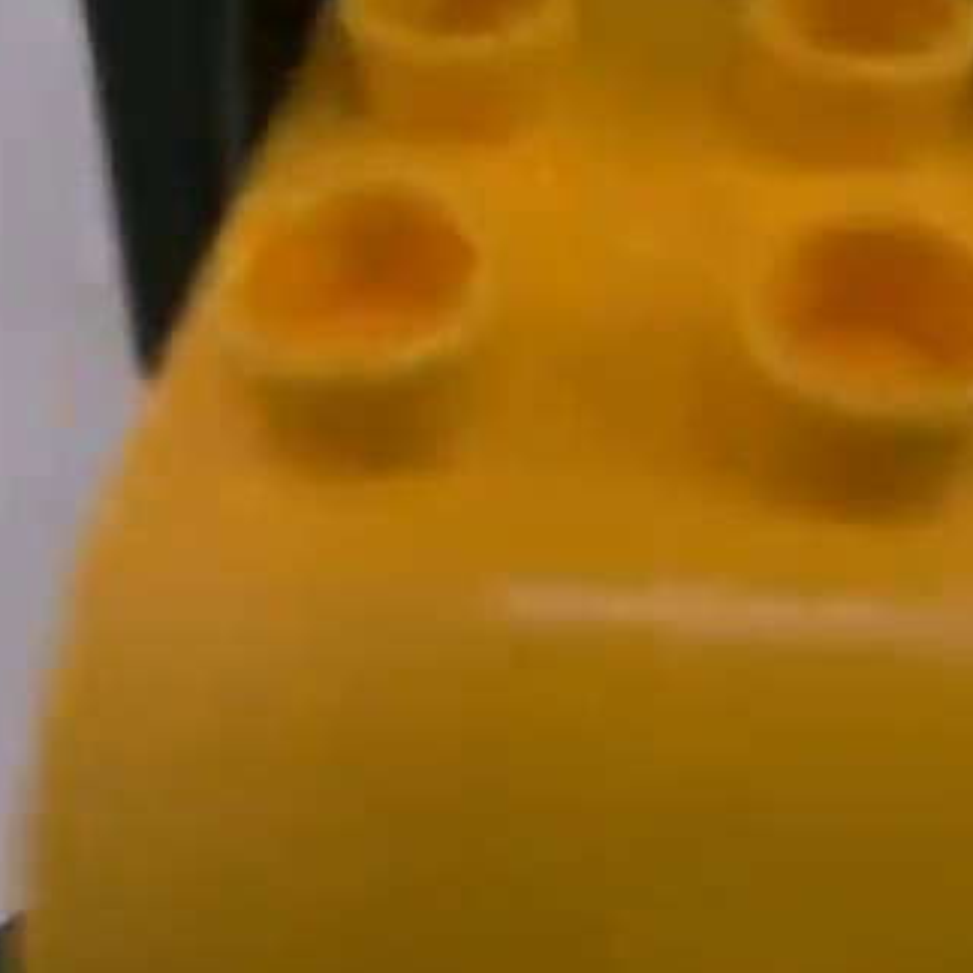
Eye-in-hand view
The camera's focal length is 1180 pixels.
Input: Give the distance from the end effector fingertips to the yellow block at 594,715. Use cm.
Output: 6.7
